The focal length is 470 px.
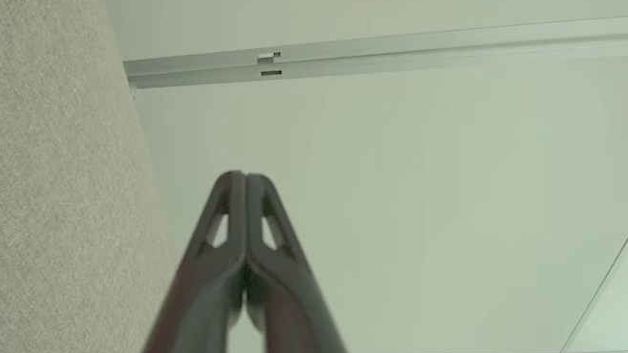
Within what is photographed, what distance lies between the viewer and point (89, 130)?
11.47 inches

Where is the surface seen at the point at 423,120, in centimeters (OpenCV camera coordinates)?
(18.4, -9.7, 85.1)

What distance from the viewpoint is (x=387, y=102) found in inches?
32.14

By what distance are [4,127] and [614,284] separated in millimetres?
1339

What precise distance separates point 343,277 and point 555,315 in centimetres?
55.6

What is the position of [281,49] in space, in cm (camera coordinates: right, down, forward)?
(-5.0, -19.6, 72.2)

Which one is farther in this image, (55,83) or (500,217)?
(500,217)

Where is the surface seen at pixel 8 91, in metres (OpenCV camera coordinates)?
(-0.146, -0.041, 0.203)

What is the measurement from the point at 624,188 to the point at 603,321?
0.500 m

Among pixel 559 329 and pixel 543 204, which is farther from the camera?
pixel 559 329

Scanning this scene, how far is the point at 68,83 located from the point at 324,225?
78.3 centimetres

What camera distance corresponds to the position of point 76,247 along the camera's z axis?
26.7cm

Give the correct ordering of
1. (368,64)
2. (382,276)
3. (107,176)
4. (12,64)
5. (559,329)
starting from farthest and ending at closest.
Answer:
(559,329) > (382,276) > (368,64) > (107,176) > (12,64)

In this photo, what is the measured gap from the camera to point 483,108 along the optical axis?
84.1 centimetres

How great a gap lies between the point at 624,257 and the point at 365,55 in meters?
0.798

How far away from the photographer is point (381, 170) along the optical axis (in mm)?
921

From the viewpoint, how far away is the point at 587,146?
91.9cm

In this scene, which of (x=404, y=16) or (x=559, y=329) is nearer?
(x=404, y=16)

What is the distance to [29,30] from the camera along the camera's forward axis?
0.735ft

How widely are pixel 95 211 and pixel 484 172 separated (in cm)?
79.5

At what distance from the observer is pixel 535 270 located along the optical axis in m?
1.161

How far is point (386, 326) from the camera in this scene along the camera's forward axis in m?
1.288

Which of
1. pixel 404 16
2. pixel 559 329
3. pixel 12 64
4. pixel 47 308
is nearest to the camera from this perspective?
pixel 12 64
